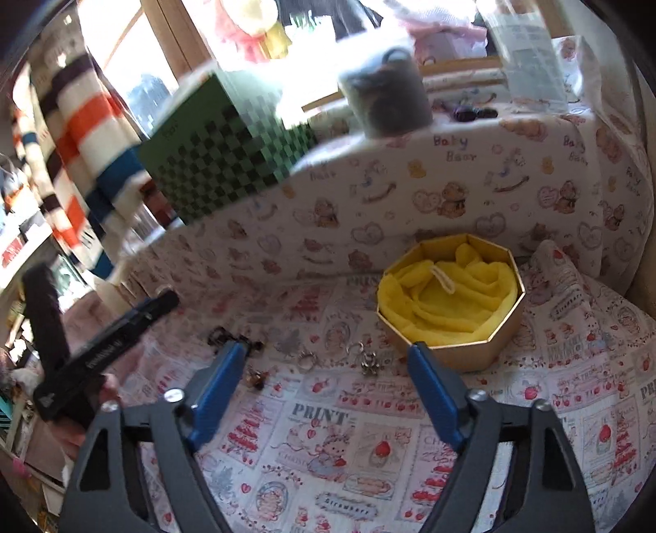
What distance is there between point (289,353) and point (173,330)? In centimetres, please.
28.7
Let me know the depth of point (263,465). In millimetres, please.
163
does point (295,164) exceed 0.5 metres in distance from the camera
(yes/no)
No.
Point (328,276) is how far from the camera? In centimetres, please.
33.5
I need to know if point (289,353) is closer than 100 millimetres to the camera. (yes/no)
No.
